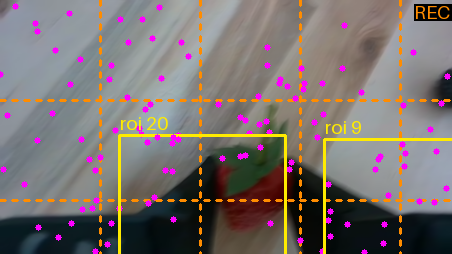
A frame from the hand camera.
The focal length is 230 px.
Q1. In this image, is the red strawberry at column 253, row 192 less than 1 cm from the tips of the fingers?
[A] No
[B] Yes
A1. A

